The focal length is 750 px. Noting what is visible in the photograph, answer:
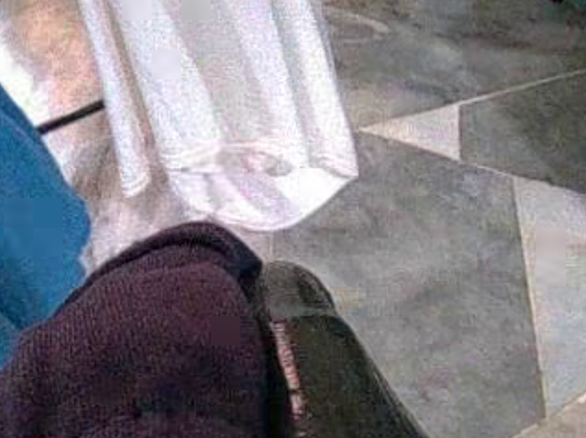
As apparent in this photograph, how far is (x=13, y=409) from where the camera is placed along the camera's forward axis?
6.5cm

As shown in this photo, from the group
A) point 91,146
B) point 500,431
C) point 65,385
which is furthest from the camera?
point 91,146

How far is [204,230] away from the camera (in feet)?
0.30

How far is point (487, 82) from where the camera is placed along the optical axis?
1.09 m

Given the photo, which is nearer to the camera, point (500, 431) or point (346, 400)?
point (346, 400)

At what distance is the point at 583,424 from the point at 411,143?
1.382ft

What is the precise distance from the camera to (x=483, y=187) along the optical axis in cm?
98.3

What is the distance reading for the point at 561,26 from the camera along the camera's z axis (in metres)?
1.13

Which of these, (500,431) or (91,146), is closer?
(500,431)

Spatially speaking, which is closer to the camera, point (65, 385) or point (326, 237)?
point (65, 385)

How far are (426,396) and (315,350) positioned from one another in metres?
0.79

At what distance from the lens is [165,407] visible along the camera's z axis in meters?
0.06

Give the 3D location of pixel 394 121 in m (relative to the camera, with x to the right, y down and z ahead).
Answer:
(0.135, -0.133, 1.073)

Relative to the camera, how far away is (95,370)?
6.5 cm

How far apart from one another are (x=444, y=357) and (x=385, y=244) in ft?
0.55

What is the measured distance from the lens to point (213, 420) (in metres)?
0.06

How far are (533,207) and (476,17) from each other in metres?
0.35

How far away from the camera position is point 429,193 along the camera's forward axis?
38.91 inches

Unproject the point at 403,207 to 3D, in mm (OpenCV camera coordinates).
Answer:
(137, -12, 981)

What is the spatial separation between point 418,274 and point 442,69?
344mm

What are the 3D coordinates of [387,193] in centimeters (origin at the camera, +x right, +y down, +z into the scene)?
(11.8, -3.2, 99.9)

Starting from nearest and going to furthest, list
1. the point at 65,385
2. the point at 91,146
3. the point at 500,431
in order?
the point at 65,385, the point at 500,431, the point at 91,146

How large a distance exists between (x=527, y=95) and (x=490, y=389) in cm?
42.9
